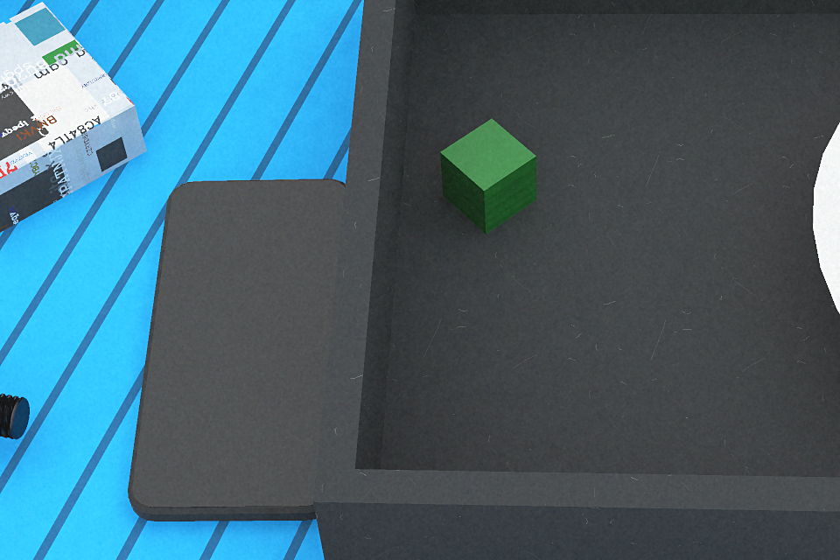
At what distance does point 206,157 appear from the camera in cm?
76.8

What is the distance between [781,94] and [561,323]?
14.9 centimetres

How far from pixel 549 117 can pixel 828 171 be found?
0.13m

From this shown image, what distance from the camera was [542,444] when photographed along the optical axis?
67.0 centimetres

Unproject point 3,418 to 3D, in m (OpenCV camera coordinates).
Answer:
(-0.150, 0.050, 0.665)

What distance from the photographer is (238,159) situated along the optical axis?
0.77 m

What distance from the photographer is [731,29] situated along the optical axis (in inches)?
31.17

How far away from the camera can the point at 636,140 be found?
0.76 metres

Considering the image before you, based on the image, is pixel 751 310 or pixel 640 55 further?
pixel 640 55

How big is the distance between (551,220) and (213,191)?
136mm

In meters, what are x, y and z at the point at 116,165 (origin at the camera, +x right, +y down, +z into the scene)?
(-0.125, -0.047, 0.765)

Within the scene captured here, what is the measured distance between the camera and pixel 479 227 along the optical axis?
0.73 metres

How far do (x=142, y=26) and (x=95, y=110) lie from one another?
83 mm

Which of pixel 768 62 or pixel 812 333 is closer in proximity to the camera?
pixel 812 333

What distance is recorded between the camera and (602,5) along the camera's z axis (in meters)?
0.80

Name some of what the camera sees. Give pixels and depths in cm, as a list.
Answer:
- phone (238, 352): 69.6 cm

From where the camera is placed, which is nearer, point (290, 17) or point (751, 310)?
point (751, 310)

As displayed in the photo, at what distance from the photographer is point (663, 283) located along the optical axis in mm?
712
